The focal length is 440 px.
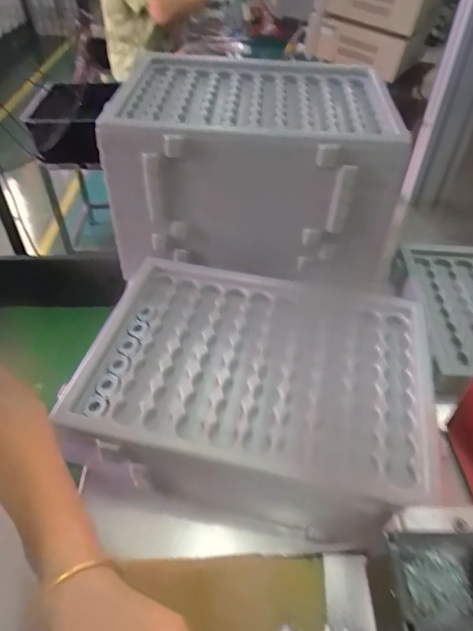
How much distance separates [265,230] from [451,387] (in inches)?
13.25

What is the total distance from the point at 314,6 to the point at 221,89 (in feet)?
3.265

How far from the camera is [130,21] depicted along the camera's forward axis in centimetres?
195.9

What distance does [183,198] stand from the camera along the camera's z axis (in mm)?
611

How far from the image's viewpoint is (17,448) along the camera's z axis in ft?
1.029

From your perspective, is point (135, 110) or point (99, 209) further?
point (99, 209)

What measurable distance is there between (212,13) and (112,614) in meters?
2.670

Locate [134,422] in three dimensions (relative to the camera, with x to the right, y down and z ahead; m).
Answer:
(-0.108, 0.114, 0.465)

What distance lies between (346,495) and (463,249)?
548 millimetres

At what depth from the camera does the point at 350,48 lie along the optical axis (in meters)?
1.427

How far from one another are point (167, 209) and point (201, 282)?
117 mm

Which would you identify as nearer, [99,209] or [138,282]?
[138,282]

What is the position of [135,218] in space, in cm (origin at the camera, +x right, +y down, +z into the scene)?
(-15.1, -14.5, 65.3)

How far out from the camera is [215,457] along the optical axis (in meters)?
0.432

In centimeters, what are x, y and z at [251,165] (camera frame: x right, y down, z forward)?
(1.9, -19.9, 58.1)

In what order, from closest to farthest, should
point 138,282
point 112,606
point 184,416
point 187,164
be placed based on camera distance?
point 112,606
point 184,416
point 187,164
point 138,282

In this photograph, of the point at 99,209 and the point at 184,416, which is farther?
the point at 99,209

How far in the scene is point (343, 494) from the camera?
41.3 cm

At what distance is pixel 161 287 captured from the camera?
629 millimetres

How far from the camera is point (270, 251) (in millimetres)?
679

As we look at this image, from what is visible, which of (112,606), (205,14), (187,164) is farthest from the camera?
(205,14)

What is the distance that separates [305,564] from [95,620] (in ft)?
0.678

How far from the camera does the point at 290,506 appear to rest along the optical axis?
0.442m
